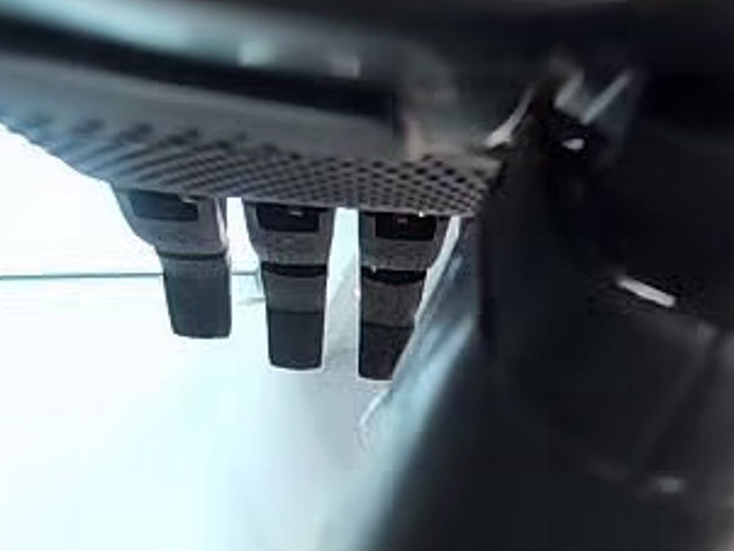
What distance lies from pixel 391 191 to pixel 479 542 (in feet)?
0.140

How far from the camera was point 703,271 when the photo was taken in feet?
0.197

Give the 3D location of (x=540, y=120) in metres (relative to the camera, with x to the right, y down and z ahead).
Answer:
(0.014, -0.013, 0.063)

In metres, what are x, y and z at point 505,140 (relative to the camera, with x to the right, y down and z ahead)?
(0.012, -0.012, 0.065)

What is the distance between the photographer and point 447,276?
76 mm

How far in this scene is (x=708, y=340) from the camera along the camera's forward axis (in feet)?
0.190

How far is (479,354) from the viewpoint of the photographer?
2.49 inches

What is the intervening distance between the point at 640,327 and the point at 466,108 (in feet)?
0.074

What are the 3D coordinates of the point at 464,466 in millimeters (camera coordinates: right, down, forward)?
(9, 17, 64)

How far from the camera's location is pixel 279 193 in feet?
0.304

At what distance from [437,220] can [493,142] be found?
57mm

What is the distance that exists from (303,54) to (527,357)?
2.9 cm

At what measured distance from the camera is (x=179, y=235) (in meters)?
0.136

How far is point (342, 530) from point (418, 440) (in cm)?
1.7

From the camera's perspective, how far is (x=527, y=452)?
0.062 meters

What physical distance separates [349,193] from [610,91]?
0.129ft

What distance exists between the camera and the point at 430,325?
72 millimetres

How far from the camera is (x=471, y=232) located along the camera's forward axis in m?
0.073
